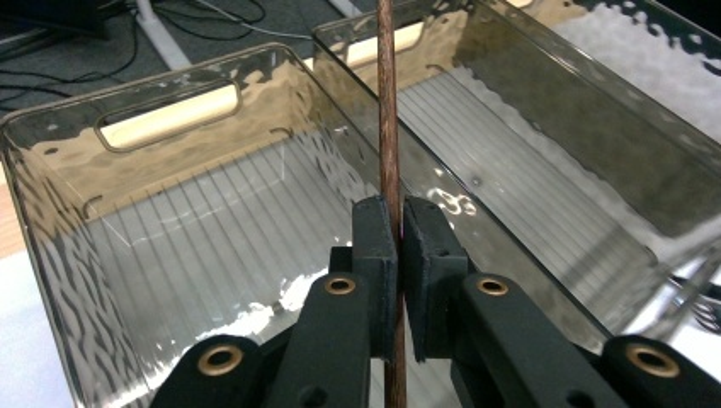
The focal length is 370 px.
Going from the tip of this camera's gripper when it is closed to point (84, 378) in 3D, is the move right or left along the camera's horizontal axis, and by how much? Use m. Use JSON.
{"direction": "left", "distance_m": 0.109}

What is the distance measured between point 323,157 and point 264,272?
8.7cm

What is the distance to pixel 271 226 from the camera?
0.246 metres

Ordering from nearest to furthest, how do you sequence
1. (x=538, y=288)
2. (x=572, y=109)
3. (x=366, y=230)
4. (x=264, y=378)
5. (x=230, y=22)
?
(x=264, y=378) < (x=366, y=230) < (x=538, y=288) < (x=572, y=109) < (x=230, y=22)

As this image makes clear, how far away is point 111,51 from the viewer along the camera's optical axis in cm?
116.9

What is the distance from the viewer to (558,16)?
0.419 metres

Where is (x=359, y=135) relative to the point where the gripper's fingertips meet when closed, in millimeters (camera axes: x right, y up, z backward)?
(-10, 45, -90)

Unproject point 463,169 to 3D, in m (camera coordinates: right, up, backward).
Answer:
(0.082, 0.028, -0.296)

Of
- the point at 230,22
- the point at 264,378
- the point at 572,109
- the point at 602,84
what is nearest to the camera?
the point at 264,378

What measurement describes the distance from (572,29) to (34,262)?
506 mm

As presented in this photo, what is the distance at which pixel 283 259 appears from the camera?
235mm

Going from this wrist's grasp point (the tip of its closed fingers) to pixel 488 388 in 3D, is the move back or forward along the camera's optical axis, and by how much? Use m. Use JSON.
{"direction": "back", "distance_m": 0.047}

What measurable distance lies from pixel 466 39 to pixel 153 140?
280 mm

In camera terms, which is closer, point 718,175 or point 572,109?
point 718,175

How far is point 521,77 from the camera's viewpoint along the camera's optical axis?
31.0 cm

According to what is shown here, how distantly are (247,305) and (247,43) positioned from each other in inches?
50.83

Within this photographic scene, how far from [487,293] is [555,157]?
288mm

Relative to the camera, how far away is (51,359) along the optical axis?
0.190 m

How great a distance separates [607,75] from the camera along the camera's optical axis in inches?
10.53

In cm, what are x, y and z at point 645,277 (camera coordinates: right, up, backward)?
(20.8, -5.4, -26.7)

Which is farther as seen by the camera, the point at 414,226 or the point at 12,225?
the point at 12,225

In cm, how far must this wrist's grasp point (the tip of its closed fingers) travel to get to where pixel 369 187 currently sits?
10.9

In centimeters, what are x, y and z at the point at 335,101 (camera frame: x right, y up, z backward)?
(-1.4, 5.9, -21.1)

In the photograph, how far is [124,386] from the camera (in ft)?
0.545

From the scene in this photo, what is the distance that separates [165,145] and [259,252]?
9.3 centimetres

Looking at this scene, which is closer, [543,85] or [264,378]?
[264,378]

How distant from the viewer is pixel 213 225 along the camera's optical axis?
241 mm
